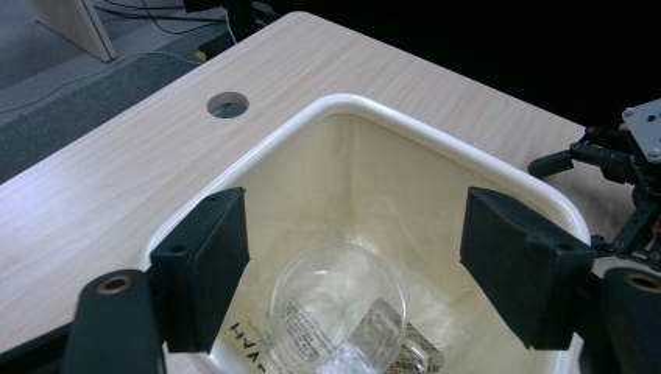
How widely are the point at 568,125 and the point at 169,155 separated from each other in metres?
0.481

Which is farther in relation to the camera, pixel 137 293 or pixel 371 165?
pixel 371 165

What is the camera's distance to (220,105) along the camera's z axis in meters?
0.417

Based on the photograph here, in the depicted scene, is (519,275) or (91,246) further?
(91,246)

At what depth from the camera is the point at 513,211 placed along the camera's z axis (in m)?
0.084

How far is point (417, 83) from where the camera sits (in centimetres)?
45.8

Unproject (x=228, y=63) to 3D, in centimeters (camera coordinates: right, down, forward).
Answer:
(-13.9, -16.9, 46.0)

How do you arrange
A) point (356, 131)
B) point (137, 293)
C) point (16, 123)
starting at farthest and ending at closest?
point (16, 123), point (356, 131), point (137, 293)

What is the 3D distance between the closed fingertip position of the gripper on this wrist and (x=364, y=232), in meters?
0.185

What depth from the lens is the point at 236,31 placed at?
4.819 feet

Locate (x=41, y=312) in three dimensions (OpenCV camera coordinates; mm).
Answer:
(-220, 95, 255)

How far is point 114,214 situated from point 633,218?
44.9 cm

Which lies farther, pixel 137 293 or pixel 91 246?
pixel 91 246

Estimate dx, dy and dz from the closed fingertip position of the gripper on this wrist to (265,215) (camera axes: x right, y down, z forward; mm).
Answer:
(-48, 9, 86)

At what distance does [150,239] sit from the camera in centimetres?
29.8

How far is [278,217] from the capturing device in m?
0.216

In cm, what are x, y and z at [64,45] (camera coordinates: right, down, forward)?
(-121.4, -64.7, 153.3)

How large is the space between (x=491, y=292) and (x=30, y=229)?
369mm

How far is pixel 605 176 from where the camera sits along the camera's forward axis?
0.335m

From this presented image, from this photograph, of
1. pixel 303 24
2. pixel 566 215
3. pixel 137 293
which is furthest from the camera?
pixel 303 24

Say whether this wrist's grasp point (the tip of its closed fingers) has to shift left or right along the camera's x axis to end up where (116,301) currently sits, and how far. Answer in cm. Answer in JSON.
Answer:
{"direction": "left", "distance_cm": 4.7}

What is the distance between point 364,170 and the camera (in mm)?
242

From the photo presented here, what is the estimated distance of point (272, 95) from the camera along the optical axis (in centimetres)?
42.4

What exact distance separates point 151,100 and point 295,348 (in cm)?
33.3

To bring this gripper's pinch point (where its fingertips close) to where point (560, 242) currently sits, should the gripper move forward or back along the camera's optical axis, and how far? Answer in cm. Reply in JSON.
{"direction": "back", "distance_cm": 4.4}

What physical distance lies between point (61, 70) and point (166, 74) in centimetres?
43.3

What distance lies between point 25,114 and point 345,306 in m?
1.572
